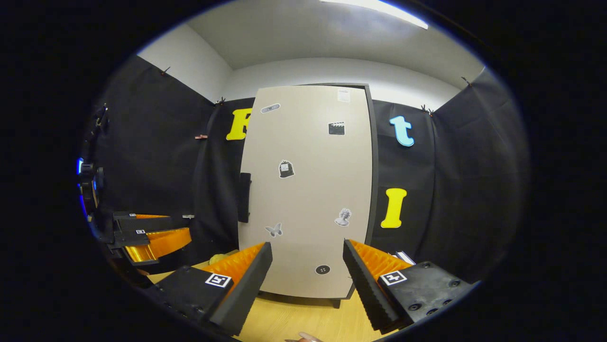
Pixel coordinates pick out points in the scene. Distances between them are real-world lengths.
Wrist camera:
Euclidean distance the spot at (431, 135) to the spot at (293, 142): 1191 millimetres
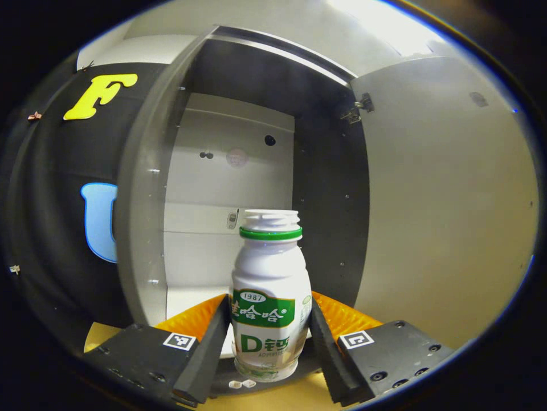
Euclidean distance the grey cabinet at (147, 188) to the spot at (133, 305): 143 millimetres
